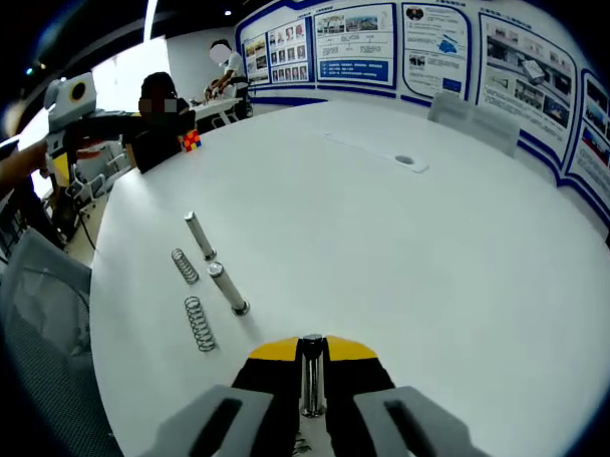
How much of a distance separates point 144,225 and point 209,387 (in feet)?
0.931

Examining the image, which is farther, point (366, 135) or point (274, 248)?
point (366, 135)

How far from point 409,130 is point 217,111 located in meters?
1.941

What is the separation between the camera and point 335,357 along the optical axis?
0.077m

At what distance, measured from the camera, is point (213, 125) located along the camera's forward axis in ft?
6.515

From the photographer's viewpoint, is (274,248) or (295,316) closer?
(295,316)

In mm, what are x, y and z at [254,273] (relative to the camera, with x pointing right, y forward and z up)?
(-50, 200, -43)

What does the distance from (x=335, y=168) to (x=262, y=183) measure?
126 millimetres

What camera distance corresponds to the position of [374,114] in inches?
28.32

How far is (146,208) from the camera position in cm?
32.3

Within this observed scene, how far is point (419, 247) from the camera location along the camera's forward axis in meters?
0.208

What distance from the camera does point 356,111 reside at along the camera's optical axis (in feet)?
2.479

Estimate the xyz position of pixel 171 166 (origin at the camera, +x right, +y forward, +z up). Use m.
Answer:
(-0.360, 0.471, 0.169)

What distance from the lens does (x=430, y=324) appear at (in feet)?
0.467

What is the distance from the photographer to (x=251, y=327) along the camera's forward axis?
158 mm

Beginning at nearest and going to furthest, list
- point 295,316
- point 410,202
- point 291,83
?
point 295,316
point 410,202
point 291,83

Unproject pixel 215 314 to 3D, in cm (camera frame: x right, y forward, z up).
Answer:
(-8.1, 16.7, -7.6)

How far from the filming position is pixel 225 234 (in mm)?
247

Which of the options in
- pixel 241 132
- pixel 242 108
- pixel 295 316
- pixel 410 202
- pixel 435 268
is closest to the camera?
pixel 295 316

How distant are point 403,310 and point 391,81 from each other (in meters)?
2.328

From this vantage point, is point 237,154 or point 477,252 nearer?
point 477,252

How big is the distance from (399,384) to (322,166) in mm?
336

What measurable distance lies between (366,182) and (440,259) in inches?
6.54
